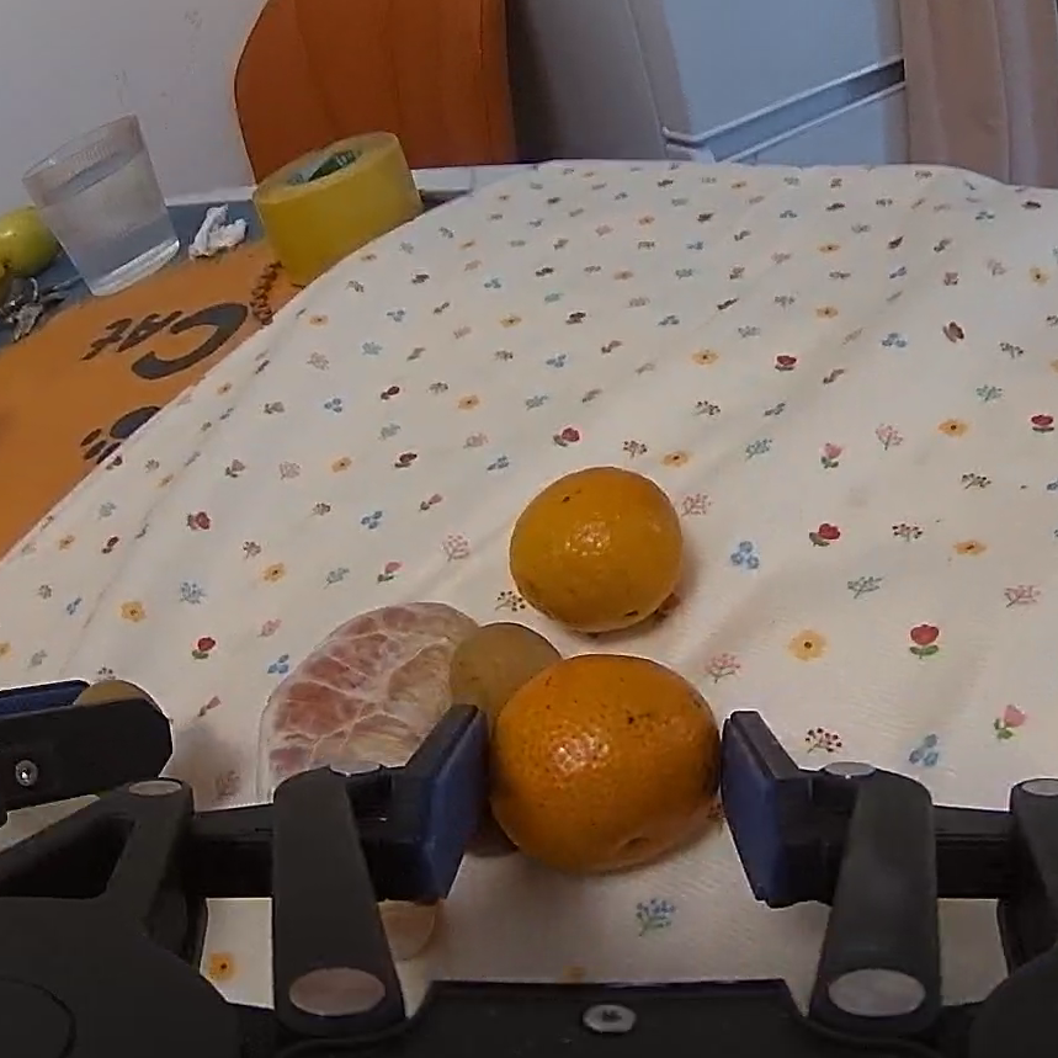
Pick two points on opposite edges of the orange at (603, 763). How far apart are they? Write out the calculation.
True size: about 3.5 cm
Edges: (603, 654), (603, 871)
Size in the image = 871 - 654 = 217 px
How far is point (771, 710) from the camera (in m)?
0.188
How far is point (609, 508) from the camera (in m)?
0.203
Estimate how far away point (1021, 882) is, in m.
0.079
